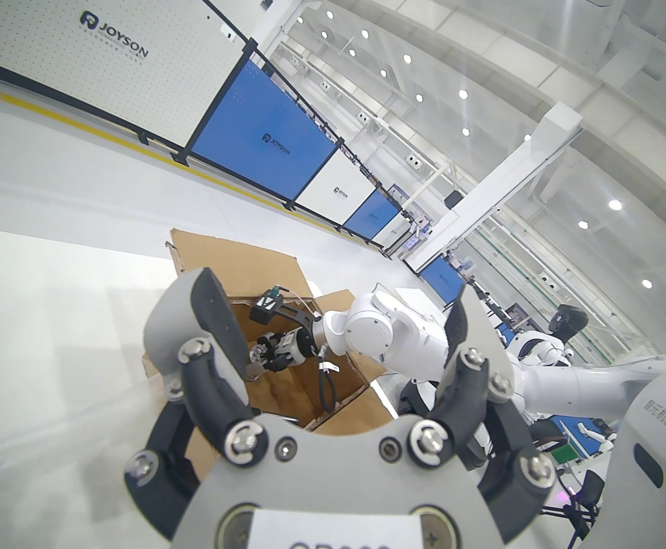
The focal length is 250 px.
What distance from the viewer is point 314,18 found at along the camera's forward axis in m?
5.470

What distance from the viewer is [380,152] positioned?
20.555 feet

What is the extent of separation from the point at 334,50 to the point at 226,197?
5.957m

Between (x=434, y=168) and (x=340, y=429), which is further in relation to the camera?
(x=434, y=168)

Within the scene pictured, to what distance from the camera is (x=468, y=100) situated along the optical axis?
15.726 feet

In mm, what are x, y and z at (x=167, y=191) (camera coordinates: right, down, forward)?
(-1251, -613, 1765)

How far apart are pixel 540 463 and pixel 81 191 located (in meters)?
1.916

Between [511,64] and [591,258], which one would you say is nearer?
[511,64]

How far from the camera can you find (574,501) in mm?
2140

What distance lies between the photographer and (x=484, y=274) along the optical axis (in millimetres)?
6396

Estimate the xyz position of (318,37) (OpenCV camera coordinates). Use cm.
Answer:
(-48.3, -577.3, 573.5)

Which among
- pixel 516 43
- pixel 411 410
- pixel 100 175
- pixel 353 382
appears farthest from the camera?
pixel 516 43

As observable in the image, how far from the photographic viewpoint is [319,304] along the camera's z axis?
568 millimetres

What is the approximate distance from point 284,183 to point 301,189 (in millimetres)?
292

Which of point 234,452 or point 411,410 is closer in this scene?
point 234,452

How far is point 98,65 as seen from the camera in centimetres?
140.1

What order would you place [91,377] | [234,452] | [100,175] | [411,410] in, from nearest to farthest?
[234,452], [91,377], [100,175], [411,410]

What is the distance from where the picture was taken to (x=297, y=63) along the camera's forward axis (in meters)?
5.485

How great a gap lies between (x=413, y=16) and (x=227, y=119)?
15.532 feet

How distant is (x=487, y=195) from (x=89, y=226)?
5.484m

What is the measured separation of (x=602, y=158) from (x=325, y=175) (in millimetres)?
4716

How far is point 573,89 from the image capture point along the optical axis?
3.482 meters

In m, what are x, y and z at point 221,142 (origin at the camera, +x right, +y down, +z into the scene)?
(-1.078, -1.232, 2.249)
